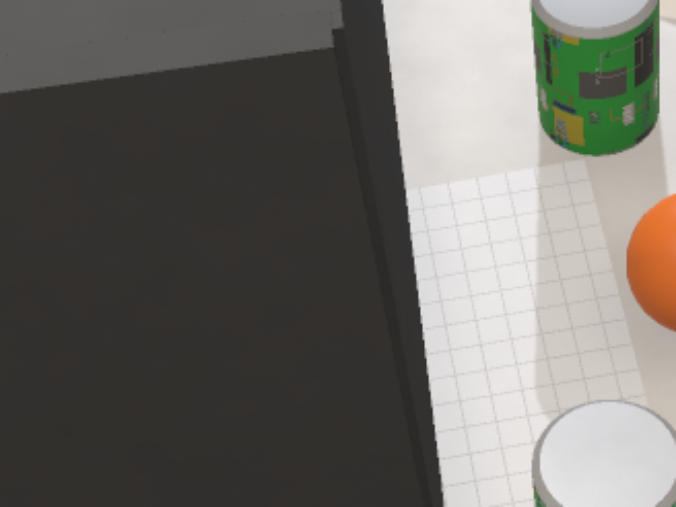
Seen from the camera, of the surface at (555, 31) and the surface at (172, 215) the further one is the surface at (555, 31).
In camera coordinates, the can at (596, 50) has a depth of 43 inches.
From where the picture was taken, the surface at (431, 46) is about 49 inches away.
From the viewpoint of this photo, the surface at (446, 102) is 47 inches away.
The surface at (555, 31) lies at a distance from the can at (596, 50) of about 1 inch.
